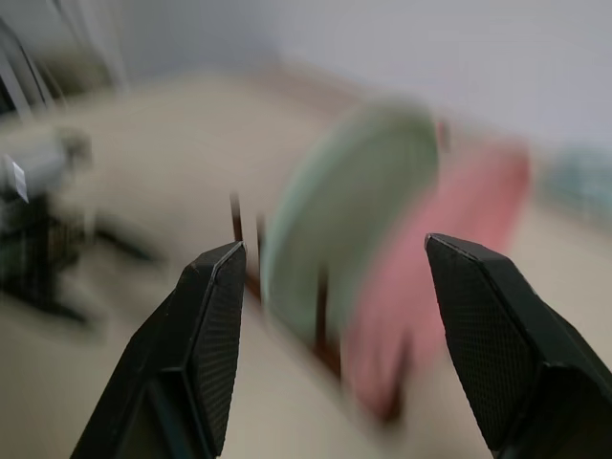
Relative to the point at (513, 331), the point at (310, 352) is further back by 21.6 cm.
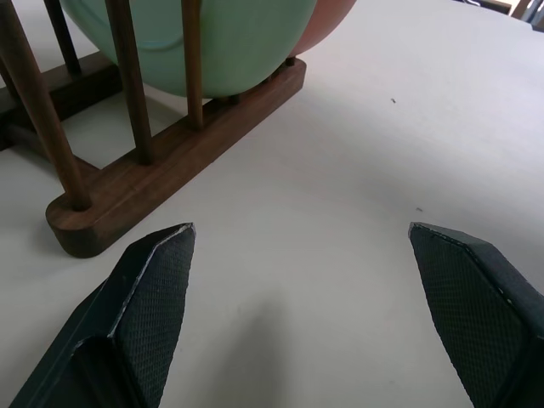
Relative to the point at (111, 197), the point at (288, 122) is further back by 9.0 cm.
